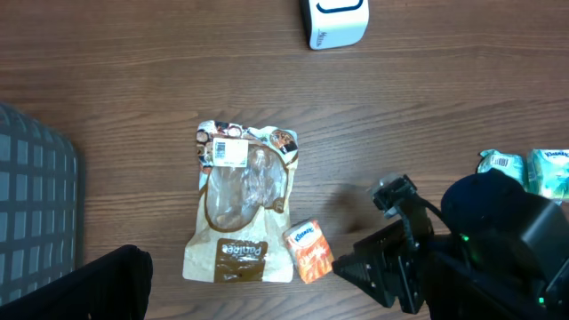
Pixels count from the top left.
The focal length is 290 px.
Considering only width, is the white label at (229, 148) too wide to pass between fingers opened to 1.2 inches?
Yes
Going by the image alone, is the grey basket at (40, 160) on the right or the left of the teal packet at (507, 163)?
Left
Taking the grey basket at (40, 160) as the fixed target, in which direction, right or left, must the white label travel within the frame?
Left
